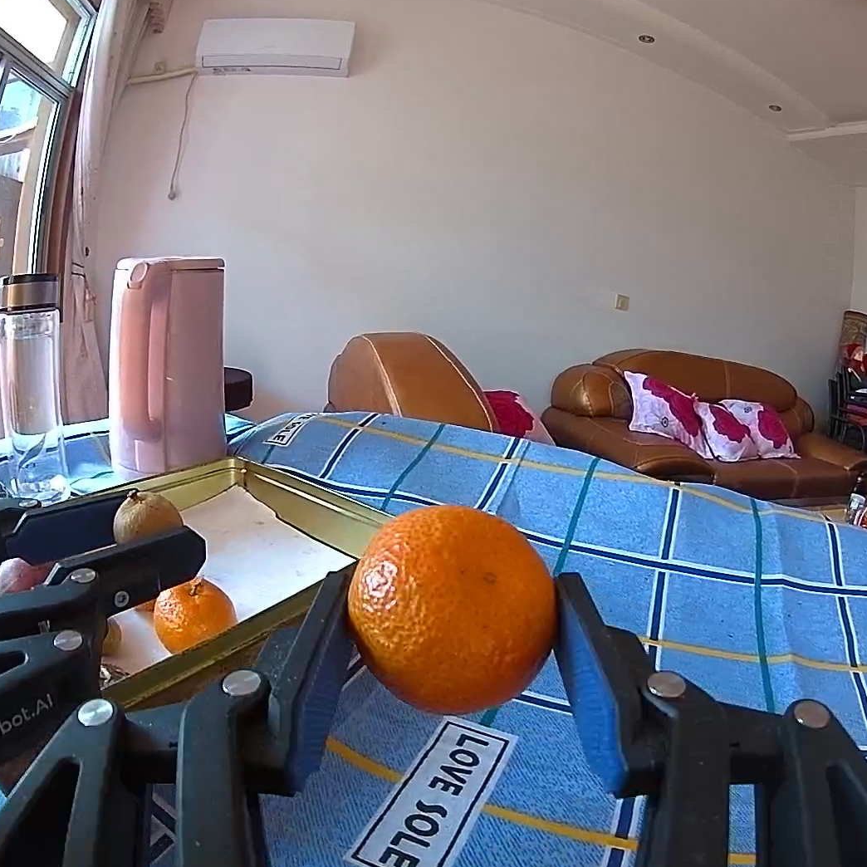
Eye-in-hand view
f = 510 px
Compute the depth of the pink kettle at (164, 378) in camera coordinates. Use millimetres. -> Depth: 428 millimetres.
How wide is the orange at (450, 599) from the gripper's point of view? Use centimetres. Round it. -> Maybe 4 centimetres.
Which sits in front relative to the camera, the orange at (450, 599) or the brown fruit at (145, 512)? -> the orange
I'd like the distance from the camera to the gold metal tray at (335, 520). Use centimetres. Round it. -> 37 centimetres.
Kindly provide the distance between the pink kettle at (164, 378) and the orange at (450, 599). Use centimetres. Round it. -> They're about 44 centimetres apart.
